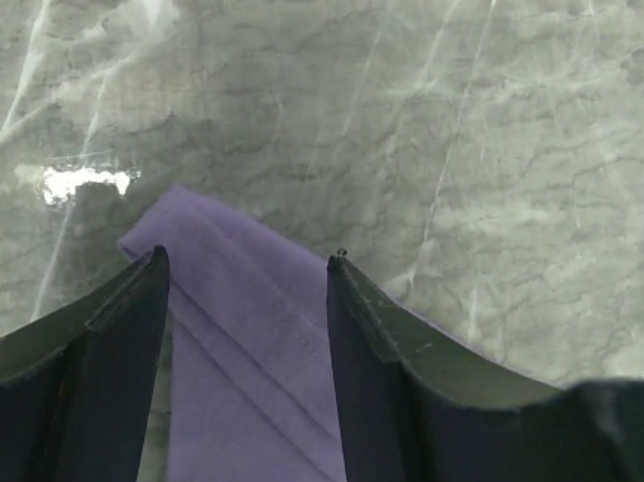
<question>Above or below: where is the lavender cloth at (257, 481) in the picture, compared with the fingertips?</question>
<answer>Below.</answer>
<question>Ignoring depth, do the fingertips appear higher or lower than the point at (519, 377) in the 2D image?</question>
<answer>Higher.</answer>
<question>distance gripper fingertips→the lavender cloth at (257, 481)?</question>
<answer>6.7 cm.</answer>
